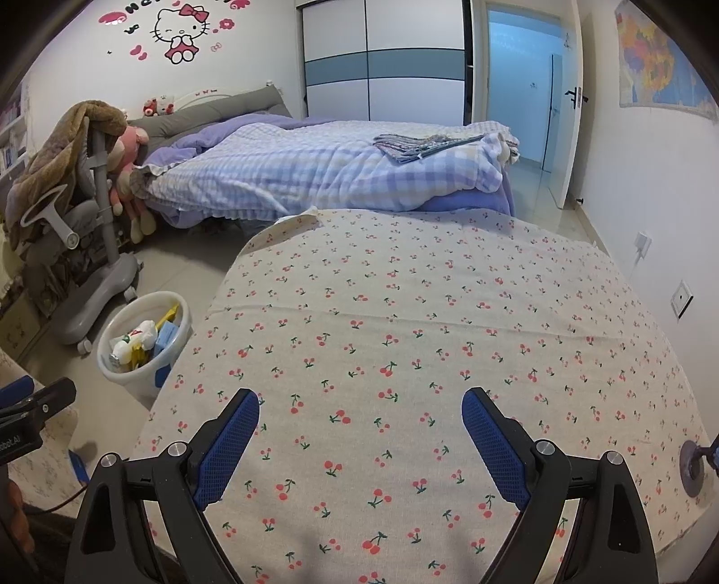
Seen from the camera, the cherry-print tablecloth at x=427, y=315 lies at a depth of 0.312 meters.
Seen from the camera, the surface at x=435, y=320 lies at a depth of 0.304 meters.
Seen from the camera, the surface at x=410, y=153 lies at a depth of 0.475 meters.
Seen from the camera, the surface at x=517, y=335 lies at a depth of 0.284 meters.
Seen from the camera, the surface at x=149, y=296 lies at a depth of 0.385 meters.
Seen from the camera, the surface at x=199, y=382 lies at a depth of 0.250 meters.
